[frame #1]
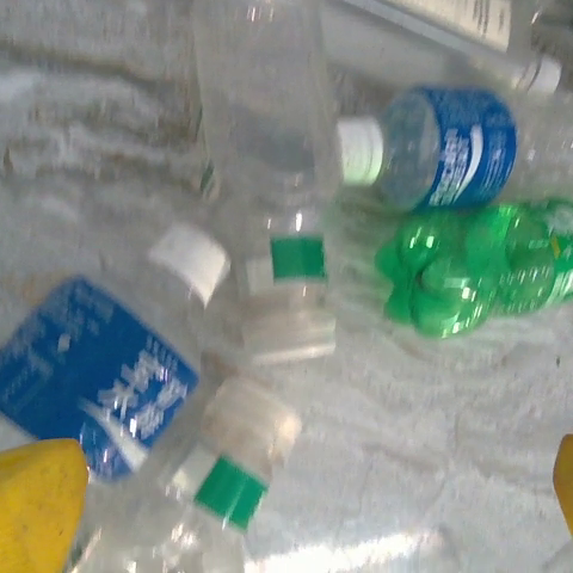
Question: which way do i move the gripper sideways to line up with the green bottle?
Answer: right

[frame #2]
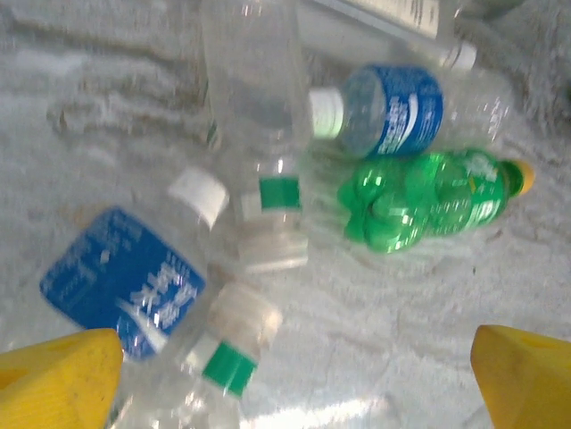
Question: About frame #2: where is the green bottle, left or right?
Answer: right

